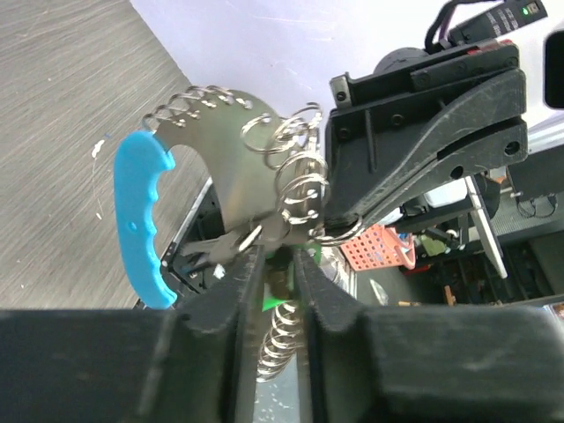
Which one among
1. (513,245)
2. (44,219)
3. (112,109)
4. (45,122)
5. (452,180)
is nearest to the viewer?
(452,180)

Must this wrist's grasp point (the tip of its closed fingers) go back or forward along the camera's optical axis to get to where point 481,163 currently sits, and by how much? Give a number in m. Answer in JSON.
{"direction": "forward", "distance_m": 0.034}

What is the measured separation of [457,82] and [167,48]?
23.47 inches

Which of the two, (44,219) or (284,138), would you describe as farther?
(44,219)

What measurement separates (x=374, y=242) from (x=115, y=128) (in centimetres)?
72.4

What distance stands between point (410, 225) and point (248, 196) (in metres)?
0.45

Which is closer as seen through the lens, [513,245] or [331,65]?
[331,65]

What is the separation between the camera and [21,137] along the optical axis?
1.176 ft

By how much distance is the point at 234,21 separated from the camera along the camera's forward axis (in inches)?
24.72

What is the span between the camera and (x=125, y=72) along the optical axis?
1.702 ft

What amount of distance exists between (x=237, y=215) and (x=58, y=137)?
0.35 meters

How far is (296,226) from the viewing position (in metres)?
0.15

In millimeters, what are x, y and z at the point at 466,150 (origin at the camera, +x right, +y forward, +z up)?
(96, 178, 33)

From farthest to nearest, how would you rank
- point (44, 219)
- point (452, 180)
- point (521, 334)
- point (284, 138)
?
1. point (44, 219)
2. point (452, 180)
3. point (284, 138)
4. point (521, 334)

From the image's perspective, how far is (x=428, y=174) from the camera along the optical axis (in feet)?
0.57

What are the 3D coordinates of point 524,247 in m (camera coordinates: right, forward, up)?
(3.393, 4.775, -0.478)

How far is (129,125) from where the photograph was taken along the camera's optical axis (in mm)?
491

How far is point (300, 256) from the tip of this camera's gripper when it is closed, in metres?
0.02

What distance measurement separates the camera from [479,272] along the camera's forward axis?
16.326 feet

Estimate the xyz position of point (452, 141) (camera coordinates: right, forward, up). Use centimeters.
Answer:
(8.6, 17.3, 3.6)

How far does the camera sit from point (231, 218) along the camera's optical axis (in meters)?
0.15

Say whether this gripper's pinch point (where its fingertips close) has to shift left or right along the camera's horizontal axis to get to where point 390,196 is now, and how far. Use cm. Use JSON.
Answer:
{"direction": "right", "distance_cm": 5.3}

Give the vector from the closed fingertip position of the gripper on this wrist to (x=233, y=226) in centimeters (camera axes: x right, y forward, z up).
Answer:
(-1.9, 0.4, 1.1)

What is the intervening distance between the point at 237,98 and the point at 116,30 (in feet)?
1.70

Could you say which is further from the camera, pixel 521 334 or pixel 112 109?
pixel 112 109

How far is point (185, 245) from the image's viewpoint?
1.623 feet

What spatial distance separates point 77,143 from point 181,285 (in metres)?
0.22
